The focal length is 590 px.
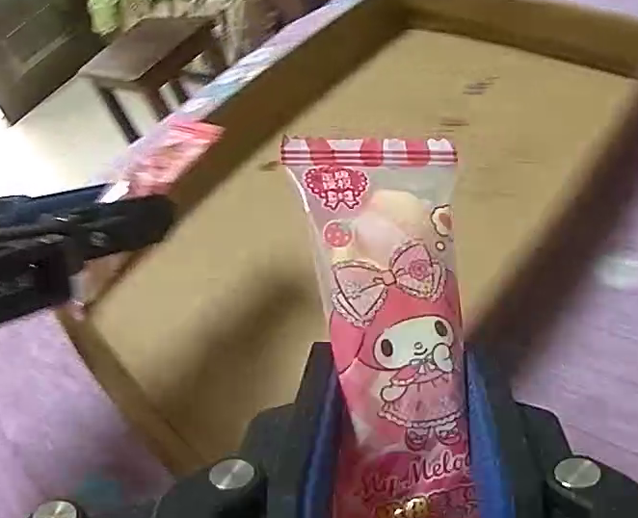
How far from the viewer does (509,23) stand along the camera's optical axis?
0.328 metres

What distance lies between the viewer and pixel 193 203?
344 millimetres

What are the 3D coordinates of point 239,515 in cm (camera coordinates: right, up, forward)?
(-1.2, -3.6, 7.7)

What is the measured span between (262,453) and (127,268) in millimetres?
261

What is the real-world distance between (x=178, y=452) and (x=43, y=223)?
0.325ft

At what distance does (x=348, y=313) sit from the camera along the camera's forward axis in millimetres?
116

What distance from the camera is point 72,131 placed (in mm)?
2402

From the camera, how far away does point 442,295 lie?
0.377 ft

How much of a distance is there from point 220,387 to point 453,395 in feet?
0.530

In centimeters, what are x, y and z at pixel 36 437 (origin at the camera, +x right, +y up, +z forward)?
(-14.4, -9.1, 26.5)

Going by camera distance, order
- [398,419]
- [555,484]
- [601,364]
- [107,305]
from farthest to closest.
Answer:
[107,305] > [601,364] > [398,419] > [555,484]

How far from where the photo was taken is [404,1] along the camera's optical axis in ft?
1.259

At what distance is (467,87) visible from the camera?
0.326 meters

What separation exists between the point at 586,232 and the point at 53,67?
3183 mm

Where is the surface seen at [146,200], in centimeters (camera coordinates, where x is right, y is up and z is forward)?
(-6.5, 2.1, 21.5)

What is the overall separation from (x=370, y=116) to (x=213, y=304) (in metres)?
0.143

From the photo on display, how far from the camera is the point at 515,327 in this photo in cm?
22.2

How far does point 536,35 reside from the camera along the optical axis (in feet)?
1.039

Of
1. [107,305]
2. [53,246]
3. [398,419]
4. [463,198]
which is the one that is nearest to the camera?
[398,419]

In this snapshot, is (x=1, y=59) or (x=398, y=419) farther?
(x=1, y=59)

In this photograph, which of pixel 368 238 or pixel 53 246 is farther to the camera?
pixel 53 246

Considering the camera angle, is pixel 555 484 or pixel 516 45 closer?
pixel 555 484

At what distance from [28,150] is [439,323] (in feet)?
9.167
